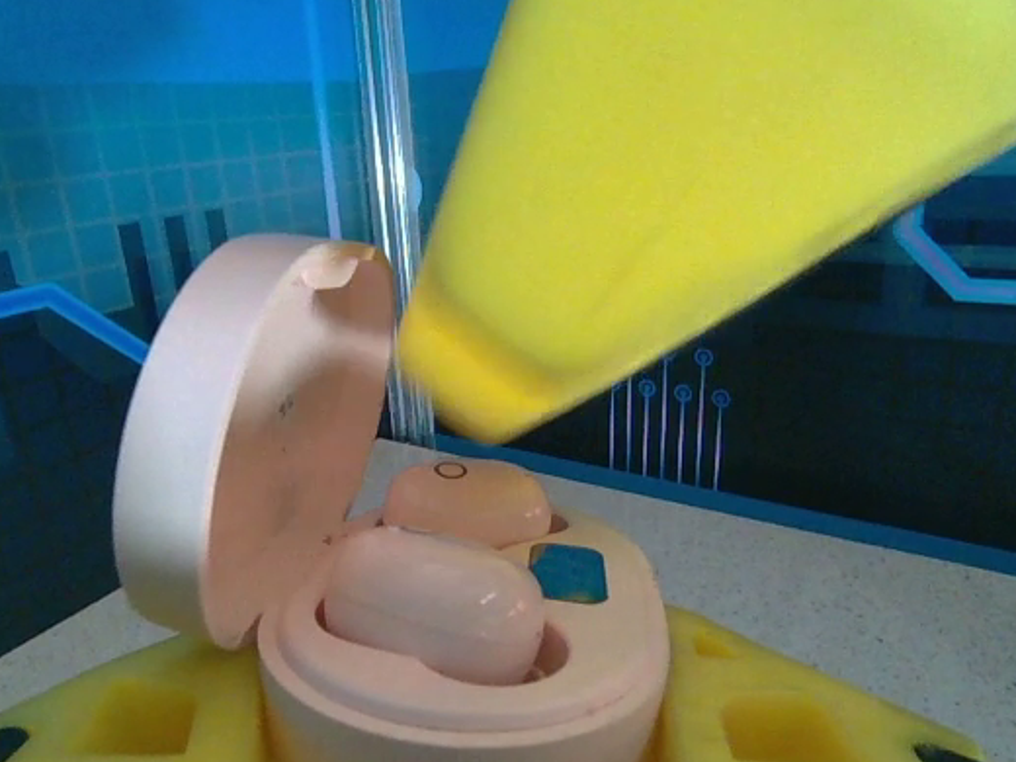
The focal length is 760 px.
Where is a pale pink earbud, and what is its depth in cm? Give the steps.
Pixel: (440, 600)
Endpoints: (330, 573), (542, 634)
Span in the image = sqrt((542 - 330)^2 + (634 - 573)^2) = 221 px
Real span: about 2.1 cm
Distance = focal length * real span / span in the image = 760 * 2.1 / 221 = 7.2 cm
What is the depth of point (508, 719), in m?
0.062
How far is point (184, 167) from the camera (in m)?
0.647
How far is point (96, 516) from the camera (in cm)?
61.9
